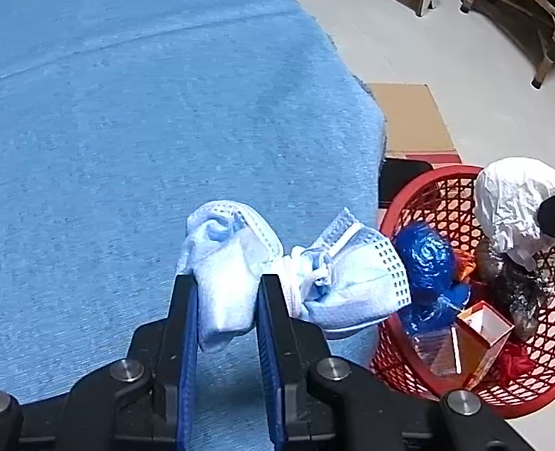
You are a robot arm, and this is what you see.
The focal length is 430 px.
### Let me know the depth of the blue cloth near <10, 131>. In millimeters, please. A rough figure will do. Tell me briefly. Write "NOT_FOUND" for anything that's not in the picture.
Looks like 290 mm.

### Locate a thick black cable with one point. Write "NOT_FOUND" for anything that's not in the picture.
NOT_FOUND

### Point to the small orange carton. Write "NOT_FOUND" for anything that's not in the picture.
<482, 338>

